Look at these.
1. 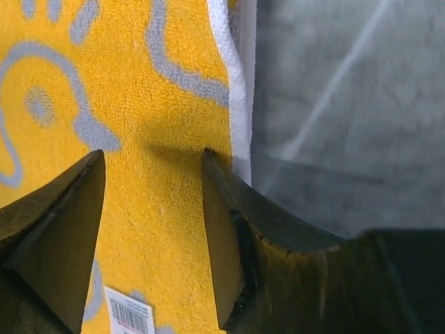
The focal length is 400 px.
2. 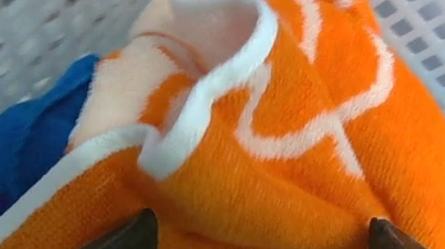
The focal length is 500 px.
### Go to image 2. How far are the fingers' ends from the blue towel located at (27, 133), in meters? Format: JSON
{"result_m": 0.075}

